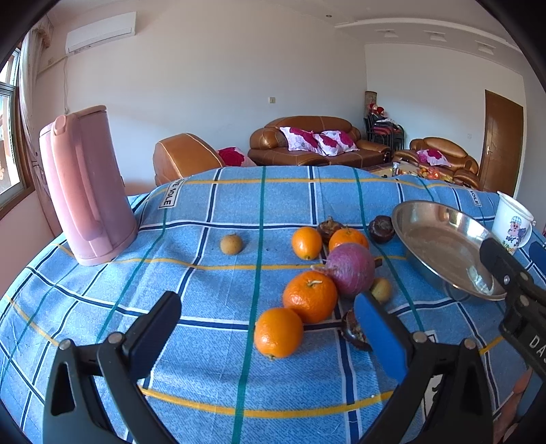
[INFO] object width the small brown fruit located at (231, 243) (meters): 0.03
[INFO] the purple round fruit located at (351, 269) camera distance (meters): 0.17
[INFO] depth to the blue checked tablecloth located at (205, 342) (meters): 0.16
